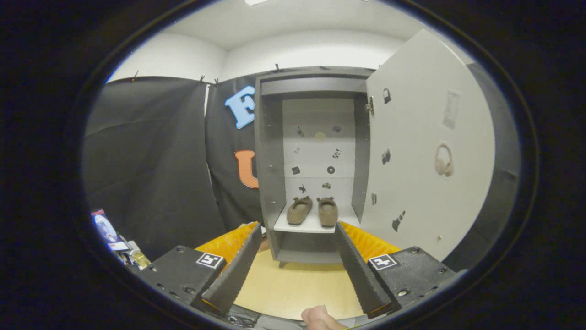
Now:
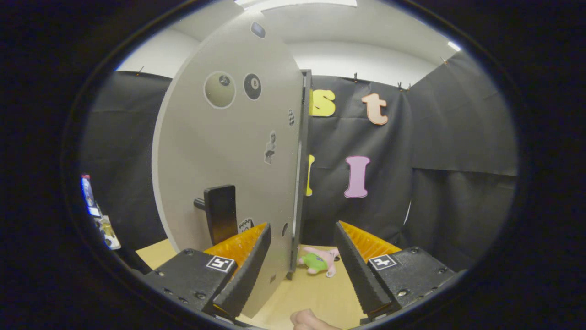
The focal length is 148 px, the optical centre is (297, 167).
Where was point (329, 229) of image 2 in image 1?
hidden
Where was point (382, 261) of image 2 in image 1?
on the gripper
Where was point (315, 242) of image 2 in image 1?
hidden
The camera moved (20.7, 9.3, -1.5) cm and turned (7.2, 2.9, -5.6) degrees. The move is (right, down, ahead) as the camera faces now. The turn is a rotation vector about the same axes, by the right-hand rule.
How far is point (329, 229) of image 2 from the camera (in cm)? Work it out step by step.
Same point in image 1: hidden, so can't triangulate
Estimated depth ≈ 88.0 cm
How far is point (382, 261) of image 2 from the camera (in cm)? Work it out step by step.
Same point in image 1: it moves with the camera, so can't triangulate
Estimated depth ≈ 6.1 cm
